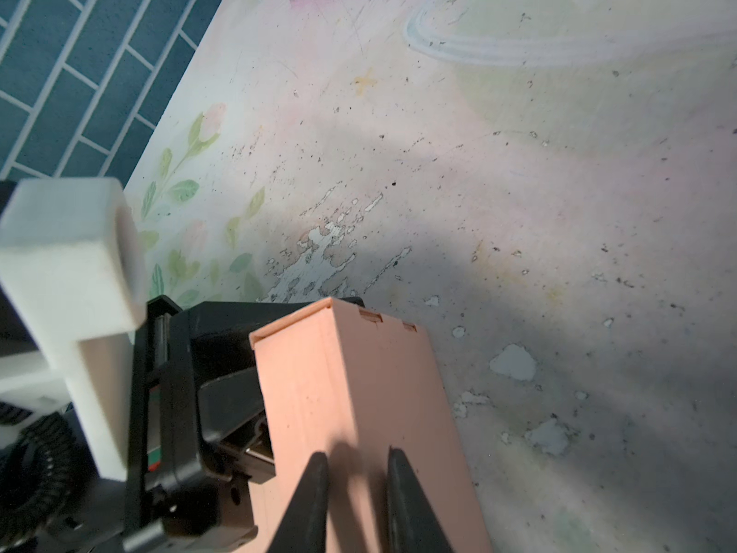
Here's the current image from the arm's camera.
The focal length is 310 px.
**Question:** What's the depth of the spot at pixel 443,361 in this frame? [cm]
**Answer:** 18.6 cm.

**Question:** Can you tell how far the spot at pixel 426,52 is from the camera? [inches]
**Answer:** I'd estimate 9.8 in.

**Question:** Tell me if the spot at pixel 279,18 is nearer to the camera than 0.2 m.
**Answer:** No

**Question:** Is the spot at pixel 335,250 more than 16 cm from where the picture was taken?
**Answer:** Yes

